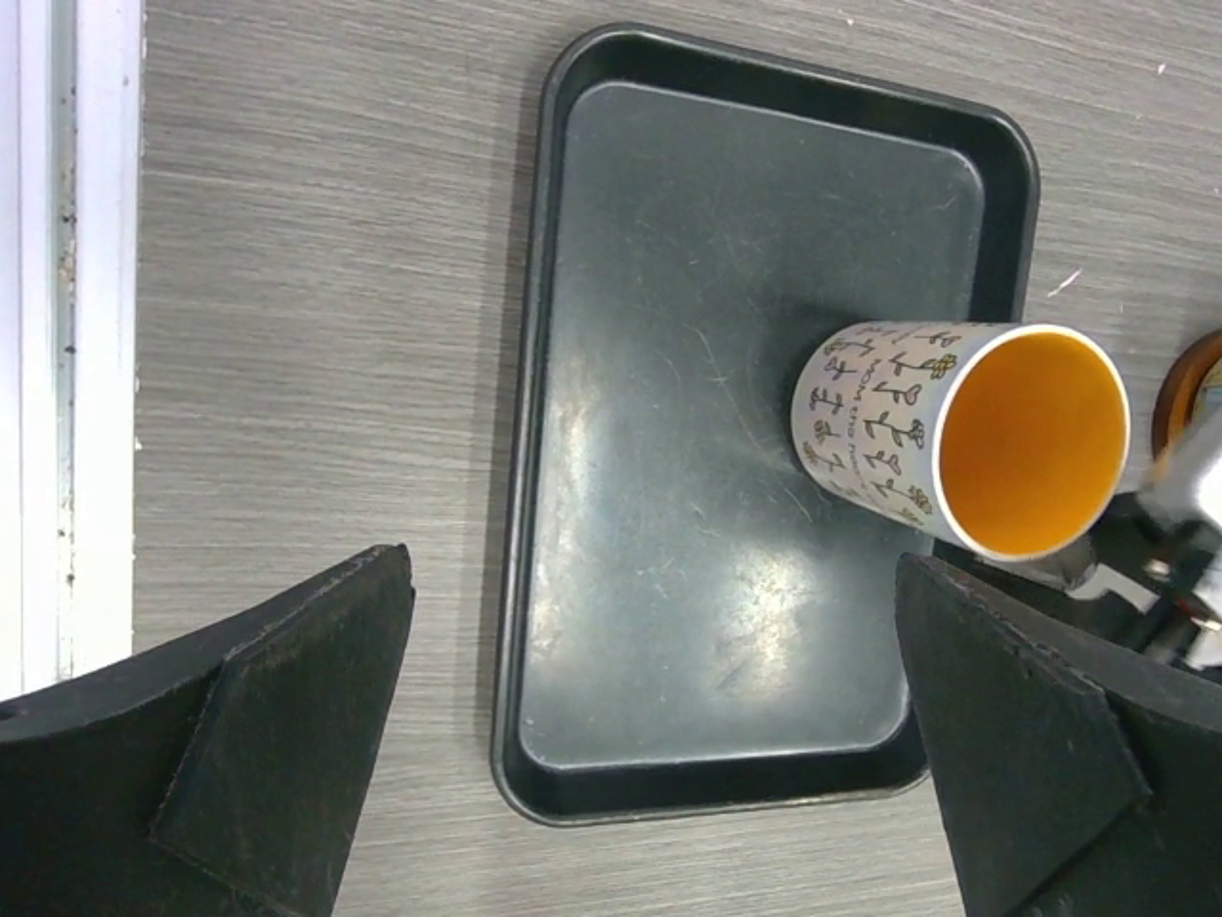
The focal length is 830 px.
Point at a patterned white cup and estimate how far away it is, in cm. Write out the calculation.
Pixel: (982, 402)
Edges: (795, 442), (1127, 442)
Apparent size = 1127 − 795 = 332 px
Actual size ≈ 13.5 cm
Distance = focal length × actual size / apparent size = 830 × 13.5 / 332 = 33.8 cm
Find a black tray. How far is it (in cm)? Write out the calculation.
Pixel: (779, 199)
Edges: (733, 807), (796, 63)
Apparent size = √((796 − 733)² + (807 − 63)²) = 747 px
Actual size ≈ 34.3 cm
Distance = focal length × actual size / apparent size = 830 × 34.3 / 747 = 38.1 cm
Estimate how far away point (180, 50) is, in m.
0.301
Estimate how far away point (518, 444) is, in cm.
33.8
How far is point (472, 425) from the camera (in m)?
0.355
